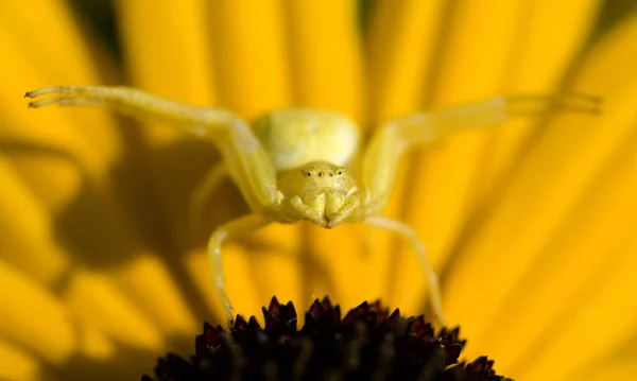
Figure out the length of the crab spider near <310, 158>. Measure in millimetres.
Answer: Around 20 millimetres long.
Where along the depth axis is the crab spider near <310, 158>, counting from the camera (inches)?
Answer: 1.8 inches from the camera.
